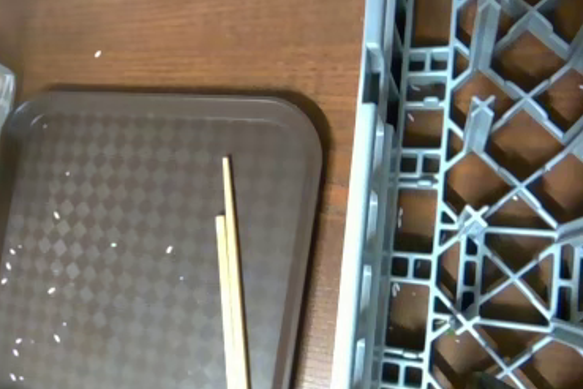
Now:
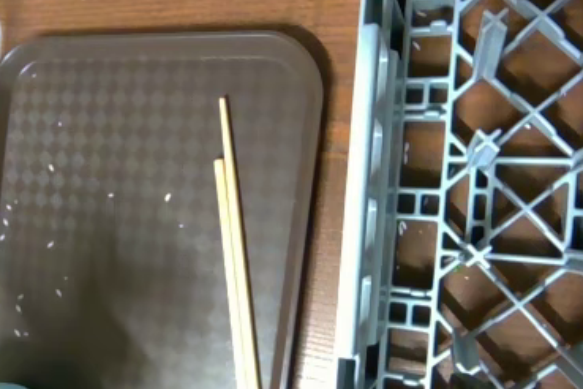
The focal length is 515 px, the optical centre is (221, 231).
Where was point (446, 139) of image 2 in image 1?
[438, 207]
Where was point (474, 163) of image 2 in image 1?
[465, 232]
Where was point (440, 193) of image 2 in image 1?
[431, 258]
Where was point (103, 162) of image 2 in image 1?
[107, 212]
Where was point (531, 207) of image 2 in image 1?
[519, 276]
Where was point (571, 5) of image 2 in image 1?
[553, 88]
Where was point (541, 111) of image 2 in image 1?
[527, 185]
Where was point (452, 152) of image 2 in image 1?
[444, 220]
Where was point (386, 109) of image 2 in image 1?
[382, 179]
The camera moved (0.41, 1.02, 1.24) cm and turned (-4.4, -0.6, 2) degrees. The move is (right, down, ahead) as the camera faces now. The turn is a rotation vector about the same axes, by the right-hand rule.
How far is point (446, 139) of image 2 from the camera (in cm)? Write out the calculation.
In image 1: (438, 207)
Lens distortion: small
With the camera's turn undone = (438, 207) rotated by (4.4, 0.6, -2) degrees = (444, 159)
Shift in y = 159 - 139 = 20 px
Pixels from centre = 159 - 231 = -72 px
Depth = (focal length · move down - pixels from centre · move ahead) / shift = (515 · 1.02 - (-72) · 1.24) / 20 = (525.3 - (-89.28)) / 20 = 614.58 / 20 = 30.7 cm
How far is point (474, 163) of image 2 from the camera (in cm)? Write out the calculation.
In image 1: (465, 232)
Lens distortion: small
With the camera's turn undone = (465, 232) rotated by (4.4, 0.6, -2) degrees = (472, 184)
Shift in y = 184 - 163 = 21 px
Pixels from centre = 184 - 231 = -47 px
Depth = (focal length · move down - pixels from centre · move ahead) / shift = (515 · 1.02 - (-47) · 1.24) / 21 = (525.3 - (-58.28)) / 21 = 583.58 / 21 = 27.8 cm
